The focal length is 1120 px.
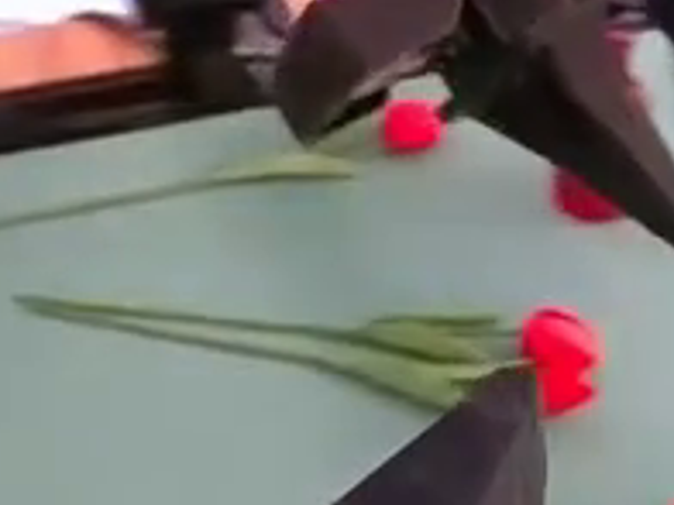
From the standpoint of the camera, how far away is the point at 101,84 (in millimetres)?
865

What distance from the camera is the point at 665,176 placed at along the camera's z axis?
274 mm

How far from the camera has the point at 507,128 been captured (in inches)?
11.40

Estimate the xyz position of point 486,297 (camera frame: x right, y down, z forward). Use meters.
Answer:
(0.094, 0.028, 0.695)

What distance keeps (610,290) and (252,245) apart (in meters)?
0.229

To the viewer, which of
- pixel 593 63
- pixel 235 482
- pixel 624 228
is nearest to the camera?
pixel 593 63

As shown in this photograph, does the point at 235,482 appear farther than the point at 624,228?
No

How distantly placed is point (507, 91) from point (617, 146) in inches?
1.21

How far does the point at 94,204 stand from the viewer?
771mm

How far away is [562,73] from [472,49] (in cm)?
2.2

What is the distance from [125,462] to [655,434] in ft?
0.919

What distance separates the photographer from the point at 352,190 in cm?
78.0

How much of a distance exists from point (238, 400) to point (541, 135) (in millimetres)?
392

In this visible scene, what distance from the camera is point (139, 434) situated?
2.080 ft

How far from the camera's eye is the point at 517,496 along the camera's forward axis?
0.264 feet

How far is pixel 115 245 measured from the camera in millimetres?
747

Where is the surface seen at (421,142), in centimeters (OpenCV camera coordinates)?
(6.1, -7.8, 80.1)

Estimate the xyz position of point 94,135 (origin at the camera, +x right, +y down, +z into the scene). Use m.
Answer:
(-0.159, -0.081, 0.827)

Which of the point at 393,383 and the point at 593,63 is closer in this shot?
the point at 593,63

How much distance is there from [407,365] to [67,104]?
13.88 inches

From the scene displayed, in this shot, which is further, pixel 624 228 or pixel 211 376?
pixel 624 228

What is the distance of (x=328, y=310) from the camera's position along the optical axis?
2.274ft

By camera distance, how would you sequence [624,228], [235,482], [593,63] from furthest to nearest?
[624,228] → [235,482] → [593,63]
